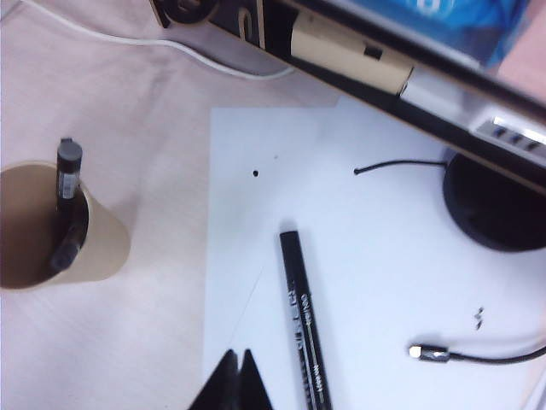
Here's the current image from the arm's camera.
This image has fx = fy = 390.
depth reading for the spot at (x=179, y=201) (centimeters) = 31.9
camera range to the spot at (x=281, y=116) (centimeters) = 33.9
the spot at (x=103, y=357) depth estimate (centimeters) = 28.9
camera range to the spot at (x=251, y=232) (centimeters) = 31.3
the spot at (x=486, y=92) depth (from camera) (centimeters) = 22.6
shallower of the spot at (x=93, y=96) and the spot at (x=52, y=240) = spot at (x=52, y=240)
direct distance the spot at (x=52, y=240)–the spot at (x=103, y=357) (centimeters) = 9.4
